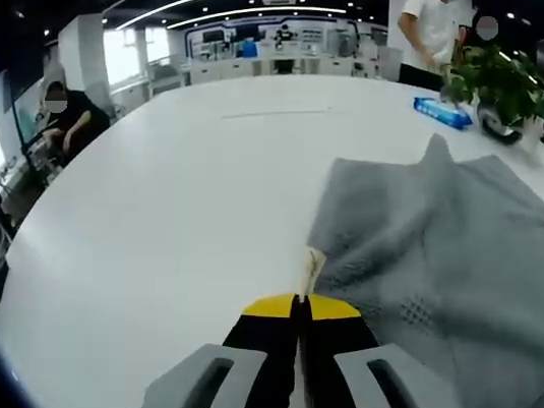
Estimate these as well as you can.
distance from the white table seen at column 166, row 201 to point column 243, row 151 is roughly 12.9 cm
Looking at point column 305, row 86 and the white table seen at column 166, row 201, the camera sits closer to the white table seen at column 166, row 201.
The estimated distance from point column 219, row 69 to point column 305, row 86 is 201.9 cm.
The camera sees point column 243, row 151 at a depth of 29.6 cm.
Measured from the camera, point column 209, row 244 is 17.5 cm away.
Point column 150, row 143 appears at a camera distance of 36.8 cm.
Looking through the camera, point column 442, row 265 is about 11.8 cm away.
